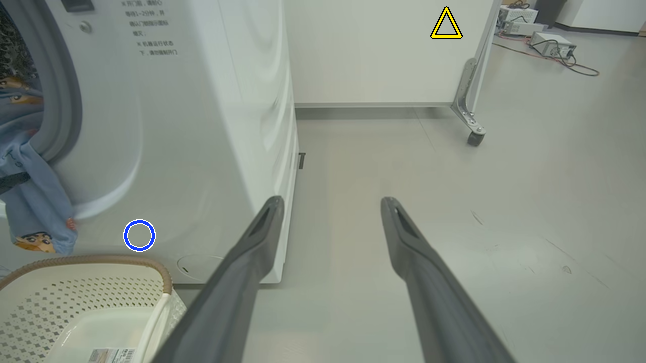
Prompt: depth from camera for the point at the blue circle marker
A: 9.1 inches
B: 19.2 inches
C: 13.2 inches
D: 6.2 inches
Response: C

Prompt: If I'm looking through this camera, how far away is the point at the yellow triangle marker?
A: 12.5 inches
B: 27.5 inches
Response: B

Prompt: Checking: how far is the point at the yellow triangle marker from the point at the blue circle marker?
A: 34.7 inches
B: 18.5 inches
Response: A

